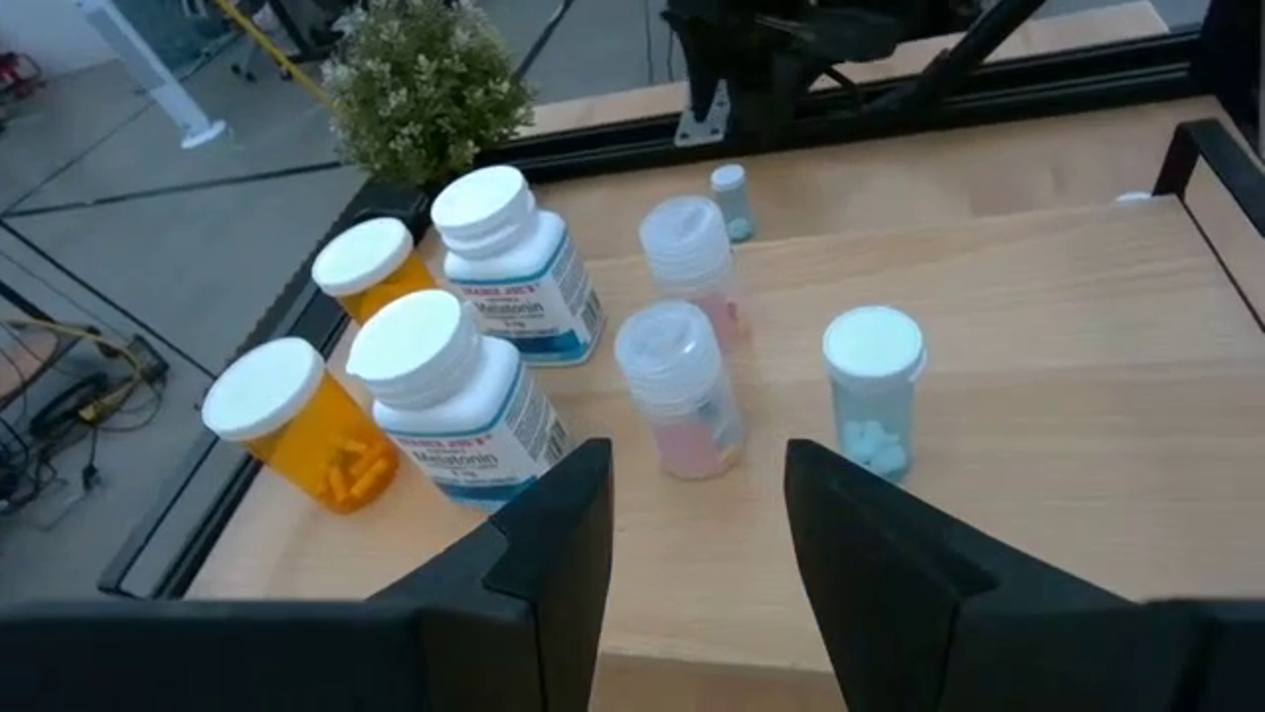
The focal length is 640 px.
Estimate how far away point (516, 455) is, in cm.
22.0
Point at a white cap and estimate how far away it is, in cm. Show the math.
Pixel: (261, 392)
Opposite edges: (218, 435), (309, 344)
Span in the image = √((309 − 218)² + (435 − 344)²) = 129 px
Real span ≈ 4.3 cm
Depth = focal length × real span / span in the image = 640 × 4.3 / 129 = 21.3 cm
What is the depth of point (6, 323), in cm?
226.4
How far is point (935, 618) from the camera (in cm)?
6.1
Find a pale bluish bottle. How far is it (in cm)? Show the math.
Pixel: (872, 343)
Opposite edges: (833, 394), (914, 394)
Span in the image = 914 − 833 = 81 px
Real span ≈ 2.2 cm
Depth = focal length × real span / span in the image = 640 × 2.2 / 81 = 17.4 cm
